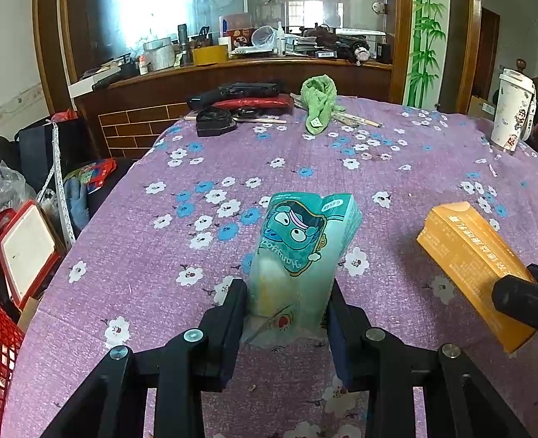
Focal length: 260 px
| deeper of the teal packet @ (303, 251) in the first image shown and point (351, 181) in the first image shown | Point (351, 181) in the first image shown. |
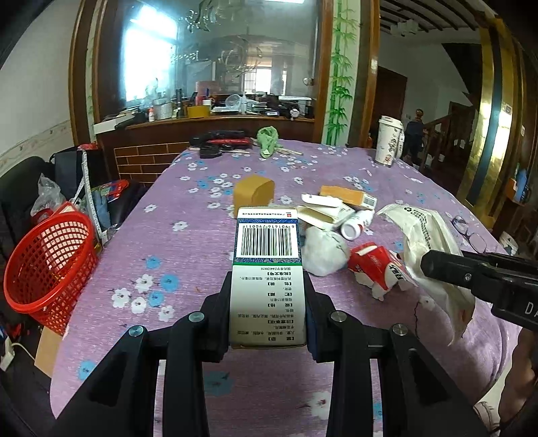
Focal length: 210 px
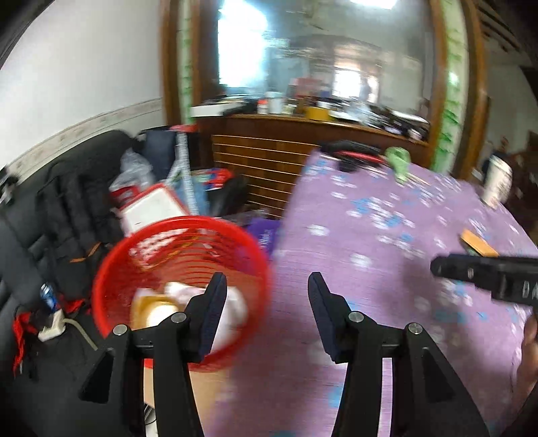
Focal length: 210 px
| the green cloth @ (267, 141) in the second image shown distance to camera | 24.6 inches. |
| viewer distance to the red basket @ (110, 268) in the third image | 7.8 inches. |
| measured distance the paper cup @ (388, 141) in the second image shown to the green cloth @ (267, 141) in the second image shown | 17.0 inches. |
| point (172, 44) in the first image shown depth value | 27.6 inches. |
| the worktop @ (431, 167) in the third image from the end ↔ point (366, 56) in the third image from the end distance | 16.7 inches. |
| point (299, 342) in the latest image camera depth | 7.0 inches. |
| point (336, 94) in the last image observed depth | 33.0 inches. |
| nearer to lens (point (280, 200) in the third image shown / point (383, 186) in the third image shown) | Point (383, 186) in the third image shown. |
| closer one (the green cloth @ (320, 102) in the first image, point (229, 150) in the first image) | Point (229, 150) in the first image. |
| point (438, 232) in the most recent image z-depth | 12.4 inches. |
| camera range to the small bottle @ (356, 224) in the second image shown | 11.2 inches. |
